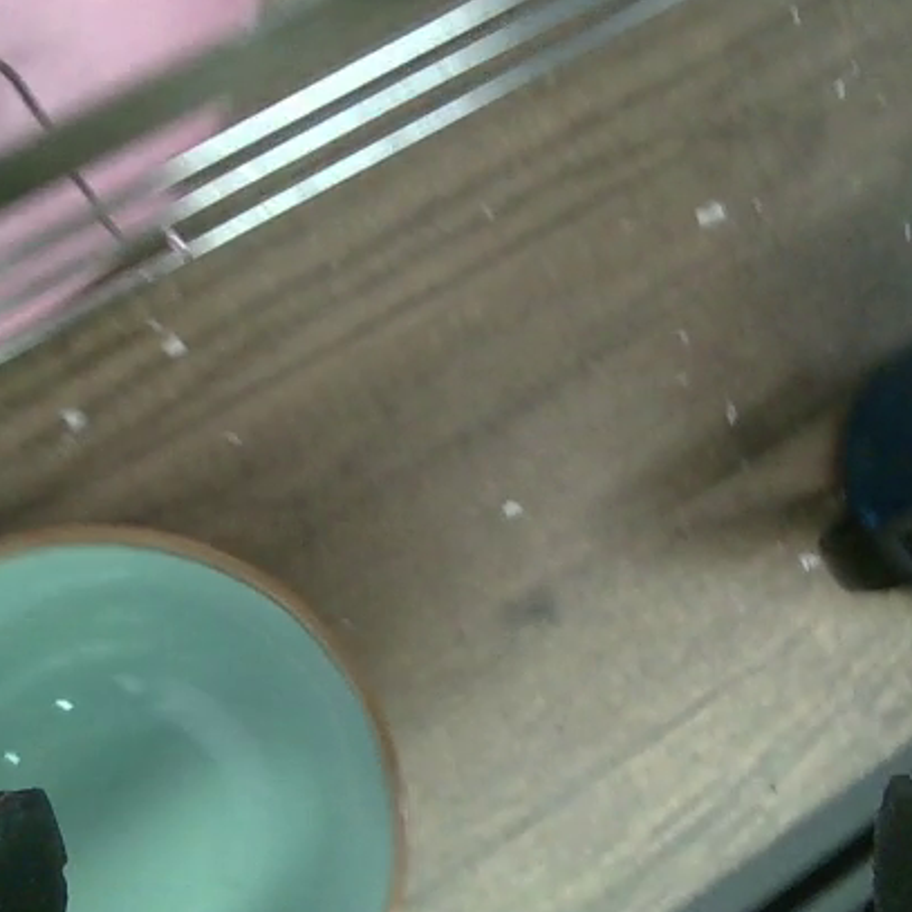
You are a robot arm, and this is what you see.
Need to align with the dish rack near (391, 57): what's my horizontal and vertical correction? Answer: 2.1 cm left, 8.7 cm up
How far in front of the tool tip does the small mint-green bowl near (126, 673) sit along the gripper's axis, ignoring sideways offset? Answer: 9.5 cm
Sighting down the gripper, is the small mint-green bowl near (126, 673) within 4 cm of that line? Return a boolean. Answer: false
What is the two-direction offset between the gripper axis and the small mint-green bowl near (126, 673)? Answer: 7.7 cm left, 4.5 cm down
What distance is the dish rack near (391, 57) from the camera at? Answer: 25.5 cm
